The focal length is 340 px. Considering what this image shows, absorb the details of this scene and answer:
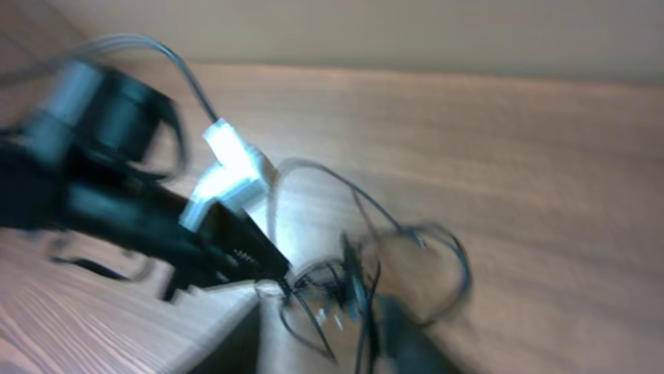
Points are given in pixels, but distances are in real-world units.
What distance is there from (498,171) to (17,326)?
0.764 m

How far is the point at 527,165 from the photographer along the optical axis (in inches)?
15.68

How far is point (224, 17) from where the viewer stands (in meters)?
0.573

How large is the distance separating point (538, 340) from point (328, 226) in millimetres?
256

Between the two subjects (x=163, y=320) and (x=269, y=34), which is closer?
(x=163, y=320)

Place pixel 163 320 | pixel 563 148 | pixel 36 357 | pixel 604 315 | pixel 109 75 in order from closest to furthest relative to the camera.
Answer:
pixel 109 75
pixel 604 315
pixel 563 148
pixel 163 320
pixel 36 357

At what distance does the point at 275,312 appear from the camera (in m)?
0.417

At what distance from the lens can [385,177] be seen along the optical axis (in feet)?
1.481

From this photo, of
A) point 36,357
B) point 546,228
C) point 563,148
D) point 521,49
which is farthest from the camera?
point 36,357

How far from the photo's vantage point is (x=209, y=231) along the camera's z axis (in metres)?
0.262

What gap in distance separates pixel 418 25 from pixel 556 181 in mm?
262

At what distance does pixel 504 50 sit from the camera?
0.439m

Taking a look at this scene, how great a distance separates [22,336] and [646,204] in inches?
33.95

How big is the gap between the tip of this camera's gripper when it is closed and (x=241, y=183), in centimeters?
17.4

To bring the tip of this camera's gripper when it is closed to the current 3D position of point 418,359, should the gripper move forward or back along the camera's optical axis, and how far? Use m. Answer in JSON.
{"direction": "back", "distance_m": 0.033}

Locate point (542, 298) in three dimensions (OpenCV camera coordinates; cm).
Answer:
(21.4, 11.3, 33.5)

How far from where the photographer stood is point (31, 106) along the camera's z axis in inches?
28.64

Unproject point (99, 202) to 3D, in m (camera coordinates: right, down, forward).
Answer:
(-0.167, 0.011, 0.243)

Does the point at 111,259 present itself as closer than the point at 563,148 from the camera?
No

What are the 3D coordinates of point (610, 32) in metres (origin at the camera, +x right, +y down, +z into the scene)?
(0.314, -0.171, 0.371)

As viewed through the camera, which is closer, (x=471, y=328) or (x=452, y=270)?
(x=471, y=328)

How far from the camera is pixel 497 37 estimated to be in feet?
1.397

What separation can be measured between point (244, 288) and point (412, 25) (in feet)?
1.375

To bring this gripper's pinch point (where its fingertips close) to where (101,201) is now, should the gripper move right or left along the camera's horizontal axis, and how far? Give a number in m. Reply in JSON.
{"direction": "left", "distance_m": 0.166}

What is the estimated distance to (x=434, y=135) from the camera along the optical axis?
456mm

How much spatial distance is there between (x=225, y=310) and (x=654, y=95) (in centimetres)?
58.1

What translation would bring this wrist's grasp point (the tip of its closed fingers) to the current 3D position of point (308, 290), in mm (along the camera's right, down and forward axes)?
(-24, 93, 319)
